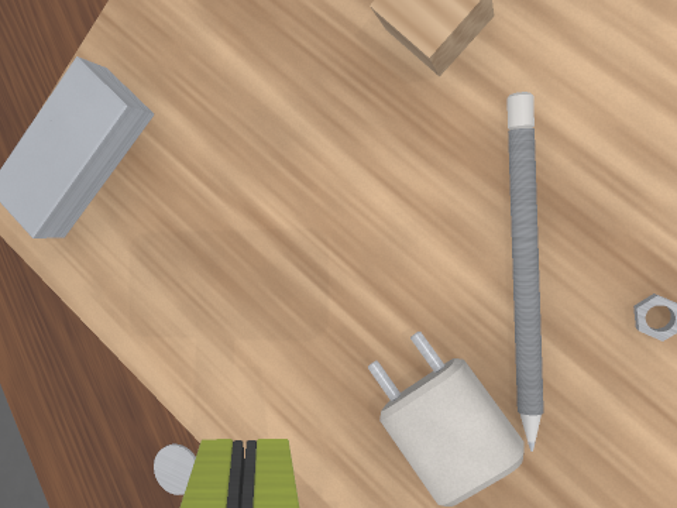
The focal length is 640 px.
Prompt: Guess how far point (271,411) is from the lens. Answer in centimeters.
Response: It's roughly 25.6 cm from the lens.

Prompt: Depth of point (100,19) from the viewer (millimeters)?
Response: Around 270 mm.

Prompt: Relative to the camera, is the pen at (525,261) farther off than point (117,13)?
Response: no

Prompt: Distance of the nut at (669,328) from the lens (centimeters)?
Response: Roughly 21.1 cm.

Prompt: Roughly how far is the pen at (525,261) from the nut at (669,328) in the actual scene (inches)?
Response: Best guess: 1.9 in.

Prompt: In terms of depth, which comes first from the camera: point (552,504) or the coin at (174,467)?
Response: Should be point (552,504).

